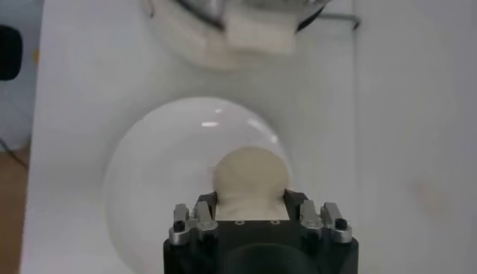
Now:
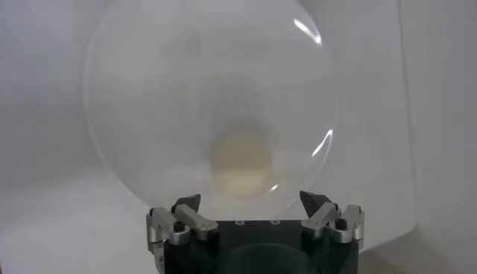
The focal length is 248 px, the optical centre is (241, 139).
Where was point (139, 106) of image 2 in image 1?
[134, 189]
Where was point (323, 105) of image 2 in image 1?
hidden
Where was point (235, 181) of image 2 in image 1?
hidden
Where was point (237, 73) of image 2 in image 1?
[212, 168]
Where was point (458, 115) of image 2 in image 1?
[389, 217]
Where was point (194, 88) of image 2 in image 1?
[178, 178]
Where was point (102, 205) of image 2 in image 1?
[93, 261]
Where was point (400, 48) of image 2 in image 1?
[354, 151]
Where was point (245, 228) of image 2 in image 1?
on the gripper
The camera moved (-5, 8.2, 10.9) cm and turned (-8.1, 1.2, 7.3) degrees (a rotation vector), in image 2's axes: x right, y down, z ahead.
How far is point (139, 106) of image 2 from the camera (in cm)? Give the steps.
Same point in image 1: (134, 189)
Lens distortion: small
With the camera's turn undone = (134, 189) rotated by (8.1, -1.2, -7.3) degrees = (135, 167)
Parallax in y = 167 - 106 = 61 px
Pixels from centre = 167 - 139 = 28 px
Depth = (focal length * move down - pixels from centre * move ahead) / parallax = (248 * 8.2 - 28 * 10.9) / 61 = (2033.6 - 305.2) / 61 = 1728.4 / 61 = 28.3 cm
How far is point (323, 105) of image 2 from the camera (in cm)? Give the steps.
Same point in image 1: hidden, so can't triangulate
Depth: about 36.8 cm
